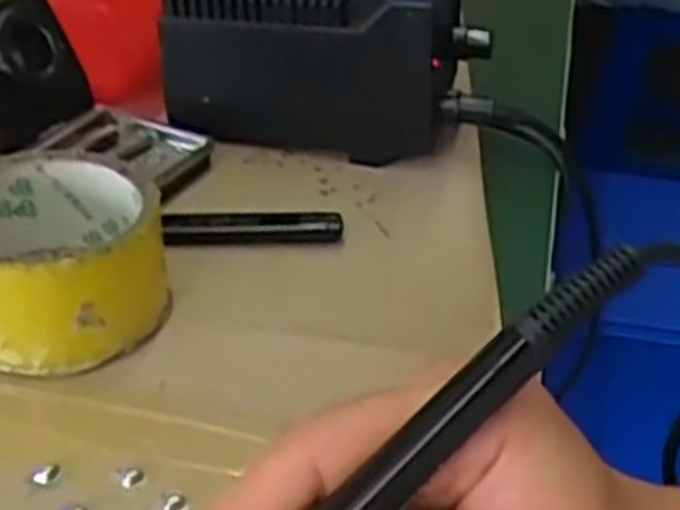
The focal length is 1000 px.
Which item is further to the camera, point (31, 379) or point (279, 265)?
point (279, 265)

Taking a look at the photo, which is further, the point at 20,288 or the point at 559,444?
the point at 20,288

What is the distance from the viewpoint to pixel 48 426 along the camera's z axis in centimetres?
35.0

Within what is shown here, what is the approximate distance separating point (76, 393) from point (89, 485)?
0.046m

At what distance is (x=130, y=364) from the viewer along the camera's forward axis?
38.1 cm

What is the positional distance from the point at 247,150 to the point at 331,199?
5.6cm

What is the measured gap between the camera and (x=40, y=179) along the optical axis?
0.419m

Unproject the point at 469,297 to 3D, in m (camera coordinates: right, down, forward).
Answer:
(0.055, 0.018, 0.421)

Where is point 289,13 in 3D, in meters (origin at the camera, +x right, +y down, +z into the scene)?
(-0.024, -0.115, 0.480)

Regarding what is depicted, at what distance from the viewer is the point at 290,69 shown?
497mm

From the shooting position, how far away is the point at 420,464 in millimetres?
222

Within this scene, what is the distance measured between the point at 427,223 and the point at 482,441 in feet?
0.827

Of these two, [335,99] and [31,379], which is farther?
[335,99]

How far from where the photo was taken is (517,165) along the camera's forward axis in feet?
1.762

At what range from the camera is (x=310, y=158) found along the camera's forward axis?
51.8cm

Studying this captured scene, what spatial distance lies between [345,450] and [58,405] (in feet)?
0.537

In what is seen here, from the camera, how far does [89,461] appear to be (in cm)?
33.6

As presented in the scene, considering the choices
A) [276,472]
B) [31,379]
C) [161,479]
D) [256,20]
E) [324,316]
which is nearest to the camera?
[276,472]

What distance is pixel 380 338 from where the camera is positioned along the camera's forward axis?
39.9 centimetres

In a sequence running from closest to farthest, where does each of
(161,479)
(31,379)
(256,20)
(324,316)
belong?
(161,479) → (31,379) → (324,316) → (256,20)

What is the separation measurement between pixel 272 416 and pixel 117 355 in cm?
6.6

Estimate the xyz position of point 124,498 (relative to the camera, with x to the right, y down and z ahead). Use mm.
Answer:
(-67, 76, 322)

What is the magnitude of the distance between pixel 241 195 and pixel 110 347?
15.2cm
